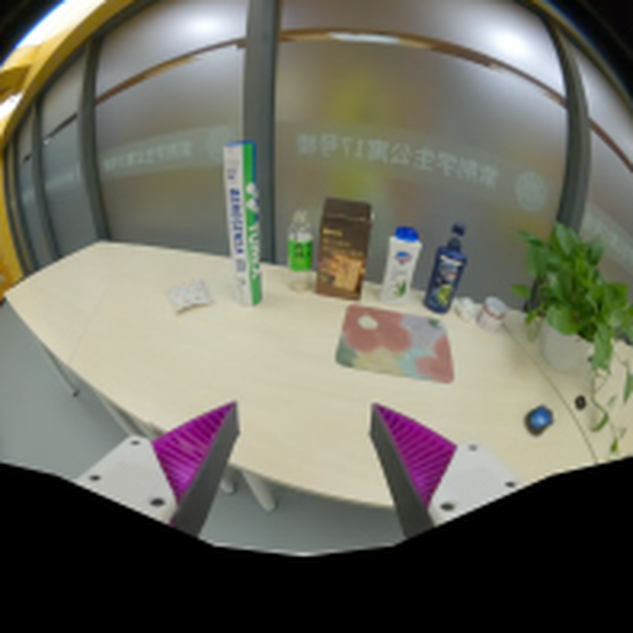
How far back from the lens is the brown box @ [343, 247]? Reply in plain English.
The brown box @ [343, 247] has a depth from the camera of 63.6 centimeters.
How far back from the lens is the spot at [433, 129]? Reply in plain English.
The spot at [433, 129] has a depth from the camera of 57.7 centimeters.
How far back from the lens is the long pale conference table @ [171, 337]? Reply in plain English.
The long pale conference table @ [171, 337] has a depth from the camera of 58.0 centimeters.
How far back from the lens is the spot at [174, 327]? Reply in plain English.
The spot at [174, 327] has a depth from the camera of 60.6 centimeters.
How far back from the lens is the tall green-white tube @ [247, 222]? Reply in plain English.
The tall green-white tube @ [247, 222] has a depth from the camera of 54.8 centimeters.
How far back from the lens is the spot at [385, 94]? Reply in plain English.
The spot at [385, 94] has a depth from the camera of 55.0 centimeters.
